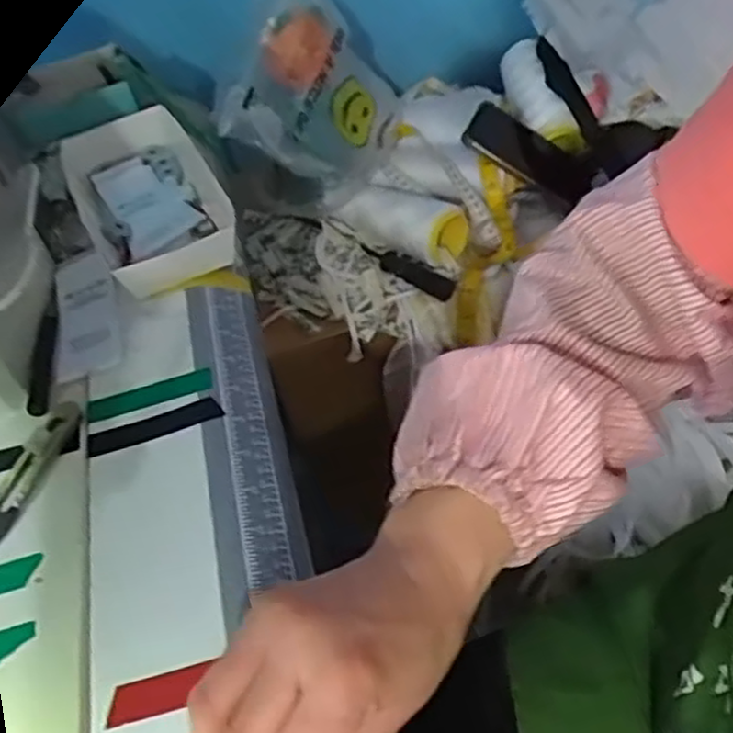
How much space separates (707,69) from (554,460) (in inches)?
23.52

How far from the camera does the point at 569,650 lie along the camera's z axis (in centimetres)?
46.9

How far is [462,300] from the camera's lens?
2.347 feet

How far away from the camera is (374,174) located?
0.80 m

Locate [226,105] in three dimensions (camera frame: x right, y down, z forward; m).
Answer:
(-0.132, -0.246, 0.690)

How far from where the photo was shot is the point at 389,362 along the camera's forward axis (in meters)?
0.73

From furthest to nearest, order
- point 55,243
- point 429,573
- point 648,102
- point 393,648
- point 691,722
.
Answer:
point 648,102, point 55,243, point 691,722, point 429,573, point 393,648

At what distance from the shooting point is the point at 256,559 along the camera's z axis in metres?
0.37

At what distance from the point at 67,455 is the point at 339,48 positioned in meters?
0.47

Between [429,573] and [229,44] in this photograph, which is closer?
[429,573]

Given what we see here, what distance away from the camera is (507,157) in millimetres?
788

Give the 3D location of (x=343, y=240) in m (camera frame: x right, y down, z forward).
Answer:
(-0.024, -0.132, 0.767)

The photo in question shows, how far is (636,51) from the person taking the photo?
2.303 feet

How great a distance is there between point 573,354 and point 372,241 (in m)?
0.45

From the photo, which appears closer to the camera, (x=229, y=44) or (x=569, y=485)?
(x=569, y=485)

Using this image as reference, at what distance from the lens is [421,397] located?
385 millimetres

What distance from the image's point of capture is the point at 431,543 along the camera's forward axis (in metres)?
0.32

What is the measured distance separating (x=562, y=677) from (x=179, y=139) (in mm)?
487

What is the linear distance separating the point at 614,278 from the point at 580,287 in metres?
0.02

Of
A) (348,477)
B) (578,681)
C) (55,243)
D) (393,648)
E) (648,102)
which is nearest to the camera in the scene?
(393,648)

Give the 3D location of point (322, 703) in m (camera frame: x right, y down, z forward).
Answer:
(-0.015, 0.119, 0.258)

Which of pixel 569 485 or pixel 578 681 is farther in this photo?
pixel 578 681
